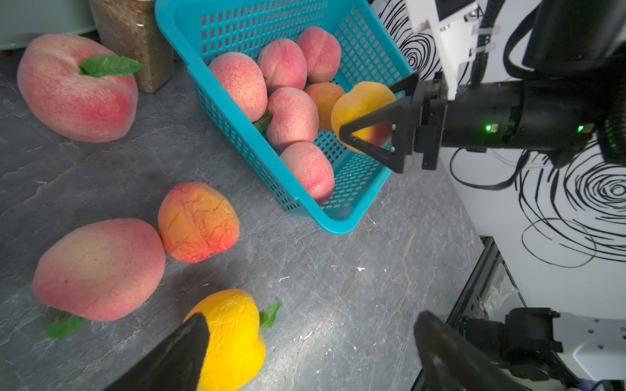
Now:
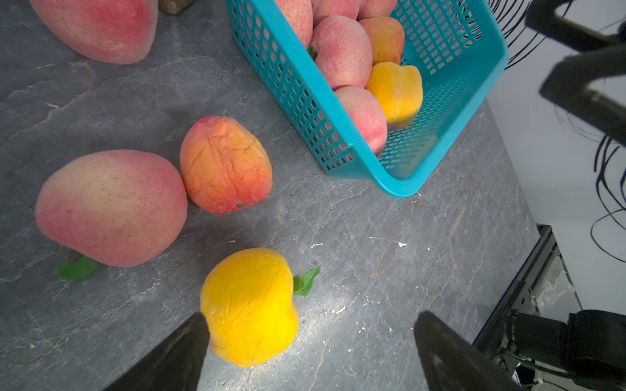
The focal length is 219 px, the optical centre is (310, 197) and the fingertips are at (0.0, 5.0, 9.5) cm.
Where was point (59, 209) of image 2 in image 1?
[57, 280]
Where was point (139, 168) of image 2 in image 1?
[125, 237]
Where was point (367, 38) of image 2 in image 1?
[313, 104]
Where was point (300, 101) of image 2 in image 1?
[257, 162]
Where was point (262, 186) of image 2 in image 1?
[230, 237]
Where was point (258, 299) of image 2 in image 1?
[228, 335]
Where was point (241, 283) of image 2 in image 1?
[213, 323]
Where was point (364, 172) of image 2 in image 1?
[311, 217]
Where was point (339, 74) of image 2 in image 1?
[290, 133]
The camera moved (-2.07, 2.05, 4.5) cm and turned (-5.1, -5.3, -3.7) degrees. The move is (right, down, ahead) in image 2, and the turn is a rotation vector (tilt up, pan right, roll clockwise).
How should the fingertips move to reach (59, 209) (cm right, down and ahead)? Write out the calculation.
Match in image 1: (57, 280)
Lens distortion: small
Corrected for the turn = (57, 280) rotated by (5.1, 5.3, 3.7) degrees = (101, 238)
Shift in x = 101 − 59 = 42 px
Pixels from centre = 101 − 310 = -209 px
Depth = (focal length × move right − pixels from centre × move ahead) ÷ shift = (219 × (-2.07) − (-209) × 4.5) ÷ 42 = (-453.33 − (-940.5)) ÷ 42 = 487.17 ÷ 42 = 11.6 cm
Right of the camera = (x − centre x) × depth ÷ focal length = (59 − 310) × 11.6 ÷ 219 = -13.3 cm
Down from the camera = (y − centre y) × depth ÷ focal length = (209 − 197) × 11.6 ÷ 219 = 0.6 cm
From the fingertips = (right, down, depth) − fingertips = (-13.3, 0.6, 11.6) − (0.0, 5.0, 9.5) = (-13.3, -4.4, 2.1) cm
Would the fingertips close on that exact spot? no
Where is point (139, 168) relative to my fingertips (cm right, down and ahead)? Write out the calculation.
Match in image 1: (125, 237)
Lens distortion: small, but non-square pixels can throw off triangulation
Estimated depth ≈ 13.5 cm
Right of the camera = (x − centre x) × depth ÷ focal length = (139 − 310) × 13.5 ÷ 219 = -10.5 cm
Down from the camera = (y − centre y) × depth ÷ focal length = (168 − 197) × 13.5 ÷ 219 = -1.8 cm
From the fingertips = (right, down, depth) − fingertips = (-10.5, -1.8, 13.5) − (0.0, 5.0, 9.5) = (-10.5, -6.8, 4.0) cm
Would the fingertips close on that exact spot? no
